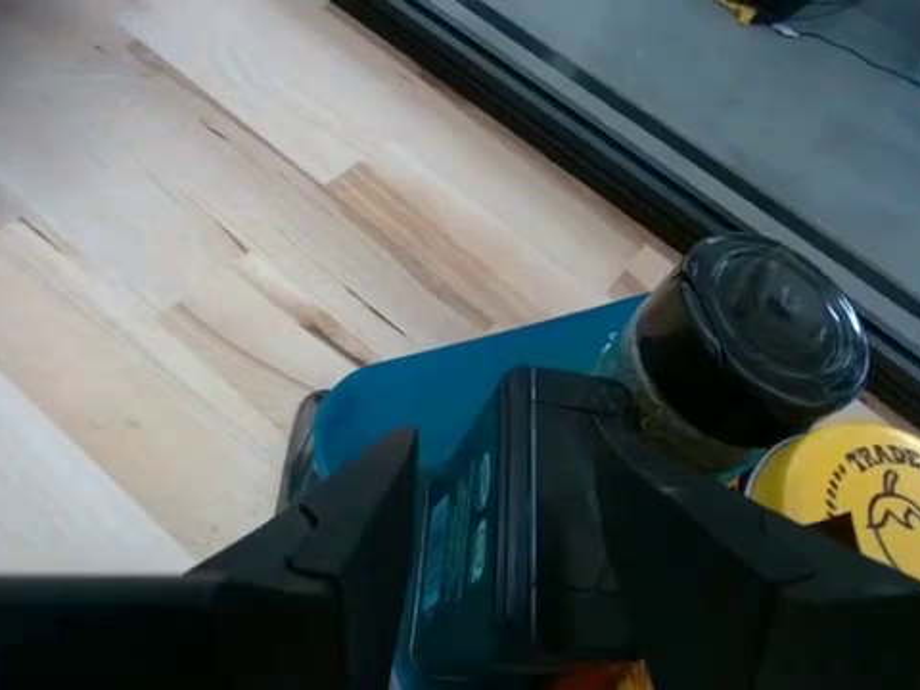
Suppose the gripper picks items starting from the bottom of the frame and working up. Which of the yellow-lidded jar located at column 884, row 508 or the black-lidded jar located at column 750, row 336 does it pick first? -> The yellow-lidded jar
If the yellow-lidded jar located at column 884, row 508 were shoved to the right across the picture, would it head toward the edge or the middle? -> The edge
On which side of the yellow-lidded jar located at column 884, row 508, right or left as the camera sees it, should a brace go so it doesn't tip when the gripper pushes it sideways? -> Right
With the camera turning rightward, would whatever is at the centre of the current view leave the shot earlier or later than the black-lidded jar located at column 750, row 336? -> Earlier
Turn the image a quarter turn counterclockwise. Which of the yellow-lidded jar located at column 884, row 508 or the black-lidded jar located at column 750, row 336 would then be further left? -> The black-lidded jar
